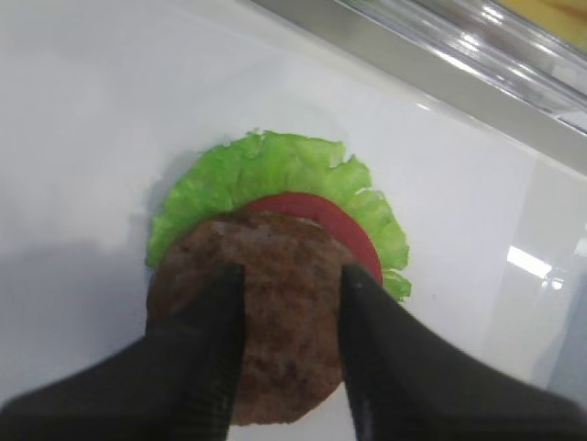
How much reach is still needed along the approach axis to get level with the patty near <292, 259>?
25 millimeters.

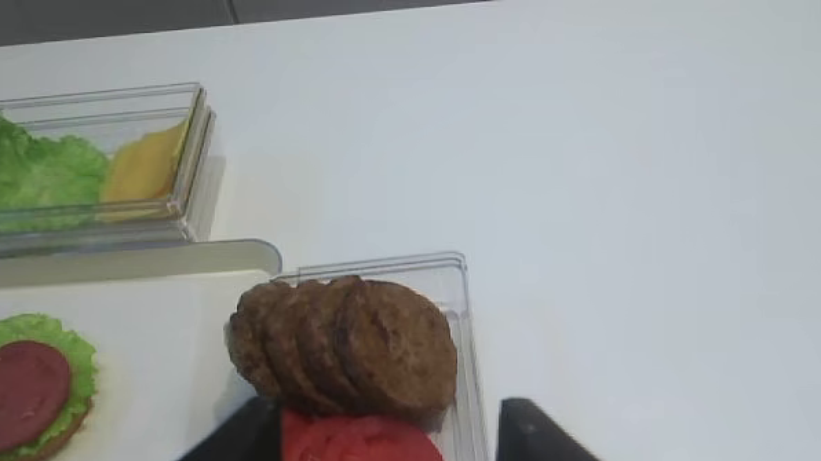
How much reach is still needed along the approach axis to get level with the patty near <394, 347>?
270 millimeters.

